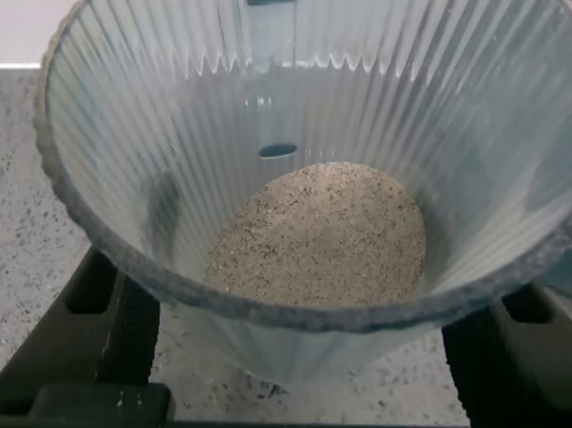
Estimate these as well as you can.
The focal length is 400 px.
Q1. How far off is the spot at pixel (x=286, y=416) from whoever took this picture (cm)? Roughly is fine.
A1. 21 centimetres

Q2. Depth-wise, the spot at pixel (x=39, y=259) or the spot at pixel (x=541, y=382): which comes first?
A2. The spot at pixel (x=541, y=382)

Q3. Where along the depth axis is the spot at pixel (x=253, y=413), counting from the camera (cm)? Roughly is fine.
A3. 21 centimetres

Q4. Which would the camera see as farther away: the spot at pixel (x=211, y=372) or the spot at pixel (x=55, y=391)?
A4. The spot at pixel (x=211, y=372)

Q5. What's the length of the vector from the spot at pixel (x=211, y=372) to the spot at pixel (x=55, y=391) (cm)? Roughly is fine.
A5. 17 centimetres

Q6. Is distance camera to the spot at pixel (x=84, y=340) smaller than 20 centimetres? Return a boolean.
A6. True

